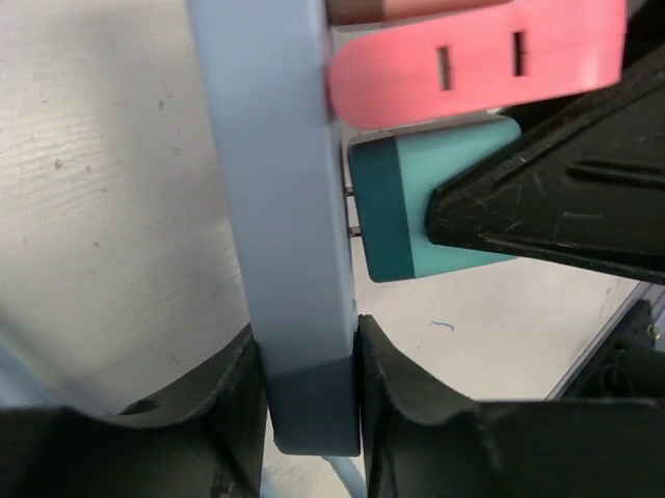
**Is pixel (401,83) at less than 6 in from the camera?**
yes

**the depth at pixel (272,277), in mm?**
The depth is 100 mm.

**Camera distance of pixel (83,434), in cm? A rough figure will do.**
4 cm or so.

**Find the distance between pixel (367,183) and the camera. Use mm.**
Its depth is about 103 mm.

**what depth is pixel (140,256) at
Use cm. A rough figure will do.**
Somewhere near 16 cm.

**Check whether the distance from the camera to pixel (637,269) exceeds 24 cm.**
no

